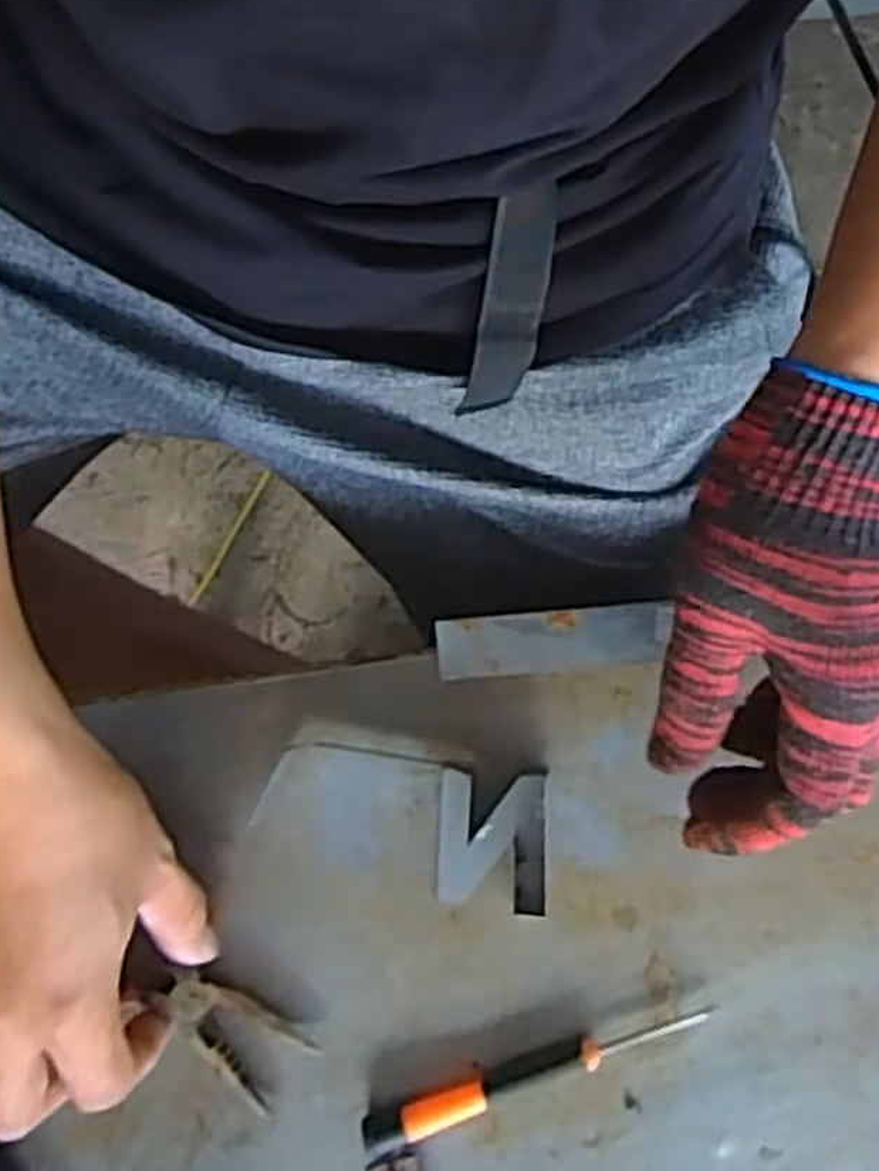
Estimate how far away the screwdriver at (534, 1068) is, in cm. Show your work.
Edge pixels: (362, 1141), (710, 1005)
Physical span across the view ~ 14.8 cm
Apparent span = sqrt((710 - 362)**2 + (1141 - 1005)**2) = 374 px
Focal length ~ 1120 px
Depth = focal length * physical span / apparent span = 1120 * 14.8 / 374 = 44.3 cm
